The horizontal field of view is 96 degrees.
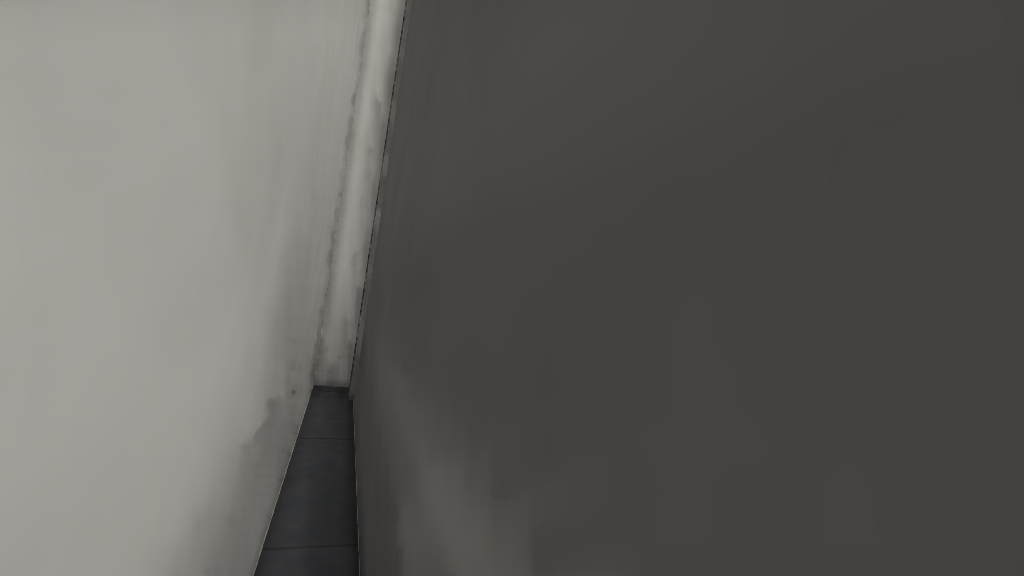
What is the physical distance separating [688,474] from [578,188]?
12.8 centimetres

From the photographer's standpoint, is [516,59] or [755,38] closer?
[755,38]

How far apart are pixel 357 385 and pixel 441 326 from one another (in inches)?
57.66

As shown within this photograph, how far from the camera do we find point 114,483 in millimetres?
193

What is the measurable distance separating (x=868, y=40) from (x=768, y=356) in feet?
0.222

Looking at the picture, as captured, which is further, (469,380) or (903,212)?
(469,380)

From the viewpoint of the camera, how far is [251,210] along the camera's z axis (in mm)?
368

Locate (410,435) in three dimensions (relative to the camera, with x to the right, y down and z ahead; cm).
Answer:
(-11.5, 16.8, 52.5)

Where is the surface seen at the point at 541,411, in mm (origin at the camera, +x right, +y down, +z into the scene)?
(13, 56, 211)

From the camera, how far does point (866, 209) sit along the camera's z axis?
0.089m

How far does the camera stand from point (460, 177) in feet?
1.512

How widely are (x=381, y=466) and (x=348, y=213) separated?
157.7 centimetres

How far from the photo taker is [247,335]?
1.396 feet

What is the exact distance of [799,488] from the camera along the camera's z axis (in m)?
0.093

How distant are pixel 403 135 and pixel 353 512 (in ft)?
3.177

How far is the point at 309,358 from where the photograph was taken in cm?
147.3

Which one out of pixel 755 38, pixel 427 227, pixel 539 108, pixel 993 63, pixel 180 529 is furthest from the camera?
pixel 427 227

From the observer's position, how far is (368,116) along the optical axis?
6.889ft

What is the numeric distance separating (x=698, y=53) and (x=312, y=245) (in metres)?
0.958

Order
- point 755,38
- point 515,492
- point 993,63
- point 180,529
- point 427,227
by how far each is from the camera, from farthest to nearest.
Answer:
1. point 427,227
2. point 180,529
3. point 515,492
4. point 755,38
5. point 993,63

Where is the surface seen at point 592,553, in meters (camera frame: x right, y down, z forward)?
(0.028, 0.091, 0.158)

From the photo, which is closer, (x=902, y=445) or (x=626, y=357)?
(x=902, y=445)

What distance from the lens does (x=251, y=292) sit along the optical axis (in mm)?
415
